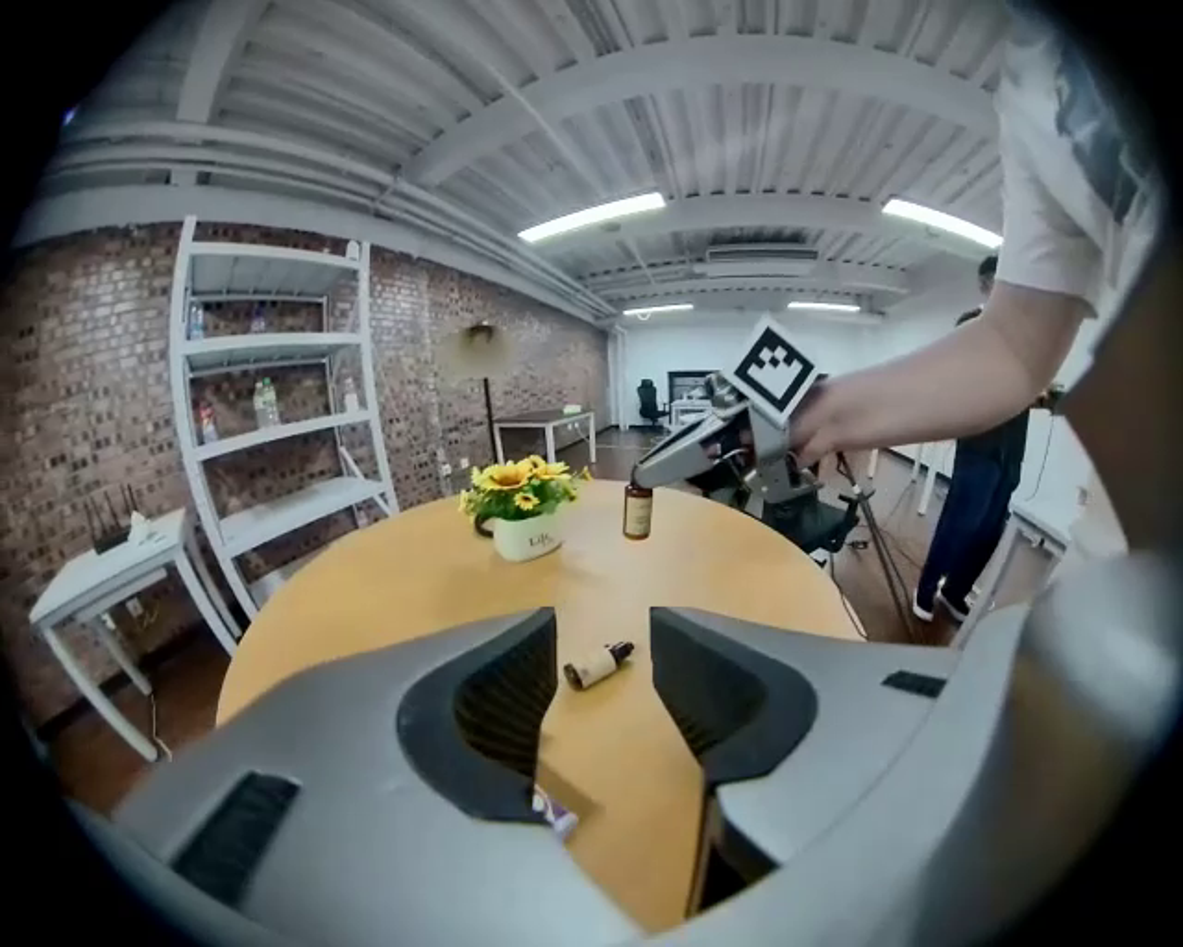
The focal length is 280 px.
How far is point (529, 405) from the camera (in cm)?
374.0
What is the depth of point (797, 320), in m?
4.21
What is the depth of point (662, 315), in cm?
506.3
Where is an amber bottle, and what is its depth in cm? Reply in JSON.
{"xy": [638, 511], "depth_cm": 26.5}
